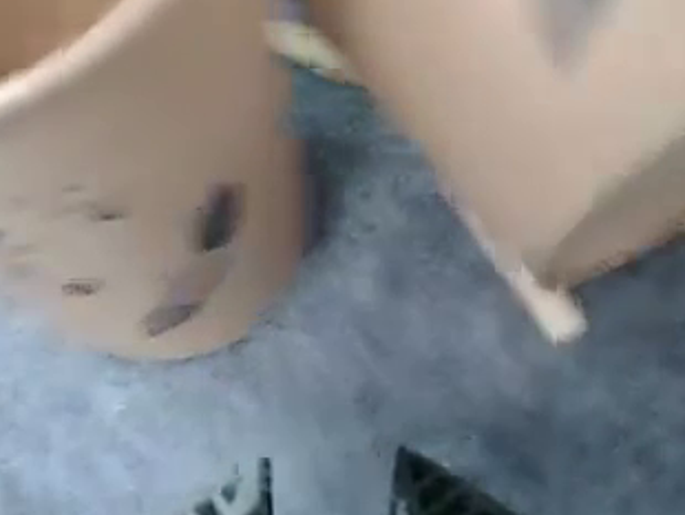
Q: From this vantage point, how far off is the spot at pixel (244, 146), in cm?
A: 12.6 centimetres
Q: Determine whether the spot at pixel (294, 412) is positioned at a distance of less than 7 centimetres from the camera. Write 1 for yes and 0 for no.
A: 0
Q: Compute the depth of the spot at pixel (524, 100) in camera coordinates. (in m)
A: 0.120 metres
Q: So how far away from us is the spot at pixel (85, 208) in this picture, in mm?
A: 113 millimetres
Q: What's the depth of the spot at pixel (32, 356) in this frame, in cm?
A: 17.2 centimetres
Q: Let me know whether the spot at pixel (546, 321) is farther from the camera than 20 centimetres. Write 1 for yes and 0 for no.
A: 0
